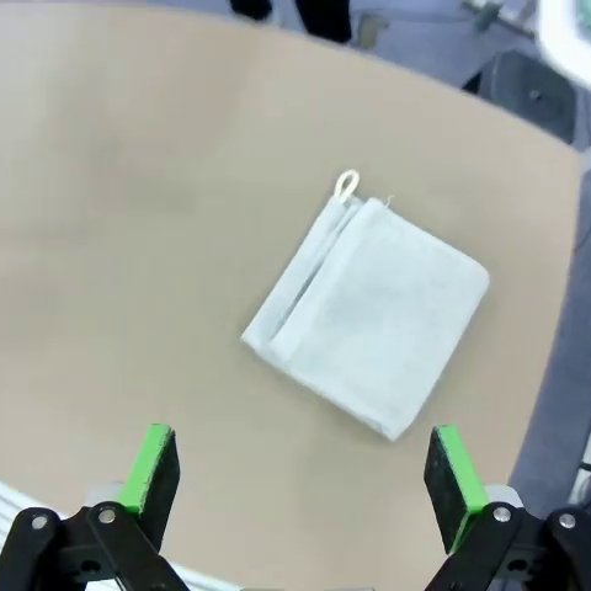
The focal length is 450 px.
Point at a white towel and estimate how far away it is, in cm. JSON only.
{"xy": [366, 317], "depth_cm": 40.1}
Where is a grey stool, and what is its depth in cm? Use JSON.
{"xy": [516, 83], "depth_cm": 97.4}
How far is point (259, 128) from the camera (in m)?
0.440
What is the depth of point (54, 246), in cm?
41.6
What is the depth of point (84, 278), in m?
0.415
